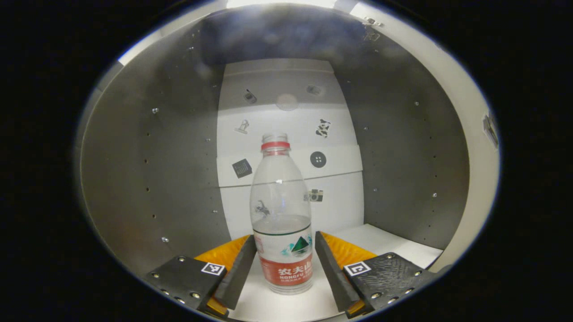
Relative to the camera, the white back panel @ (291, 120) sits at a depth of 0.36 meters.
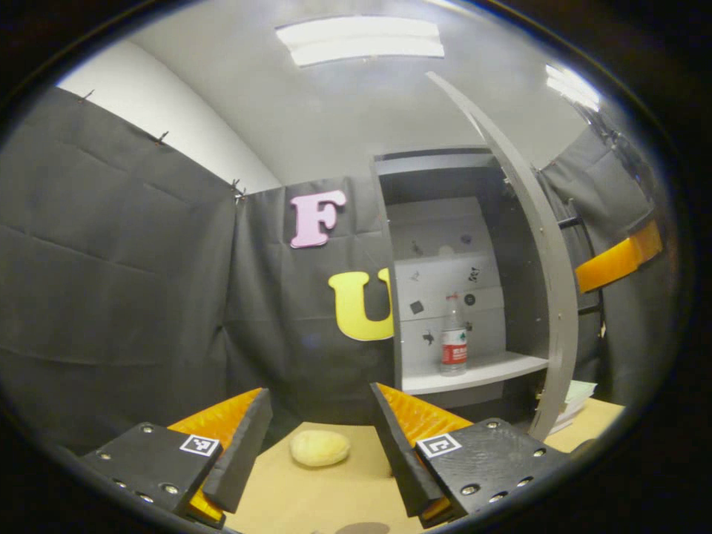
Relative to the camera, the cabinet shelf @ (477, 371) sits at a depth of 0.51 meters.
